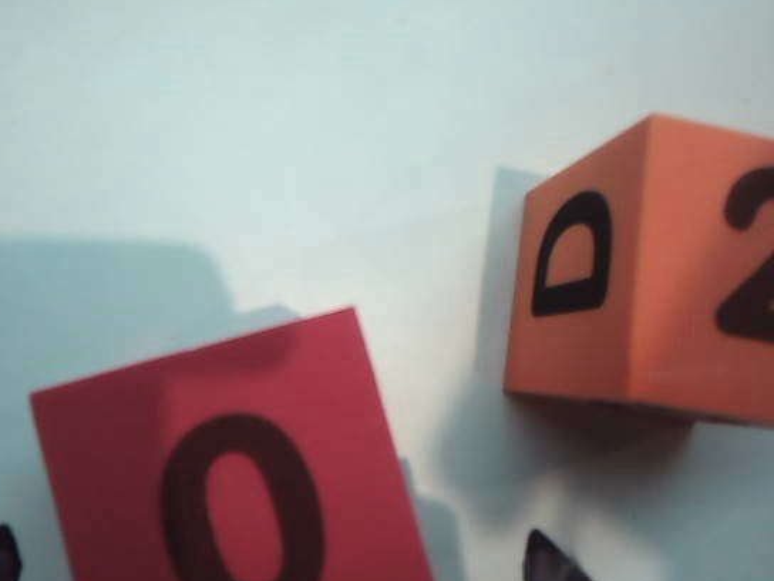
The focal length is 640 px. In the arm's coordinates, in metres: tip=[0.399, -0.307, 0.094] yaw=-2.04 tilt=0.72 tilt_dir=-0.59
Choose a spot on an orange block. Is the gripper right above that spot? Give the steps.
Orange block: pixel (639, 285)
Where the gripper would land: (267, 551)
Offset right in the picture ≈ 0.061 m
Offset up in the picture ≈ 0.043 m
Picture right, in the arm's axes = (cos(yaw), sin(yaw)) = (cos(-2.04), sin(-2.04)) = (-0.452, -0.892)
Picture up, in the arm's axes = (-sin(yaw), cos(yaw)) = (0.892, -0.452)
Move = offset right × picture right + offset up × picture up = 0.061 × (-0.452, -0.892) + 0.043 × (0.892, -0.452) = (0.011, -0.074) m
Target = tip + move = (0.399, -0.307) + (0.011, -0.074) = (0.410, -0.381) m
Distance to move = √(0.011² + (-0.074)²) = 0.075 m
Lined up (within 0.02 m)? 0.075 ≥ 0.02, so no
